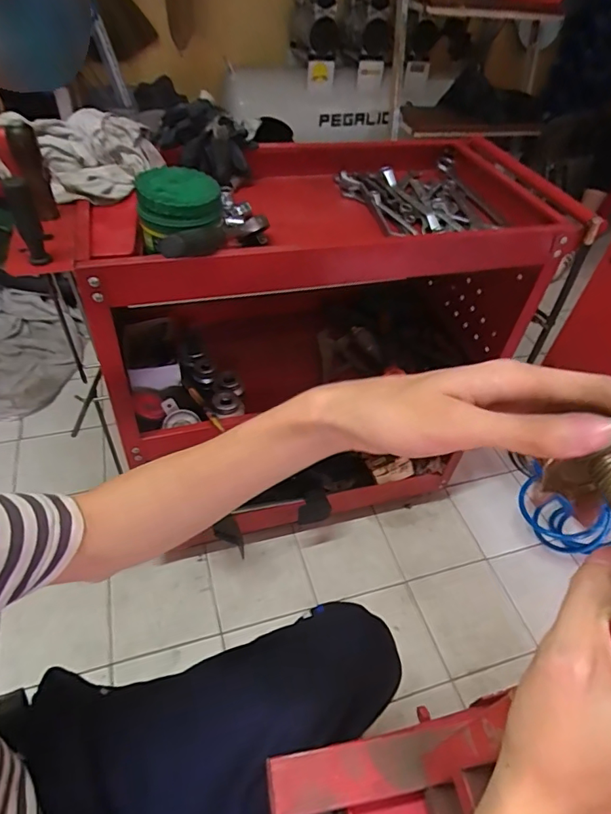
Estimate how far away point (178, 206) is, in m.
0.565
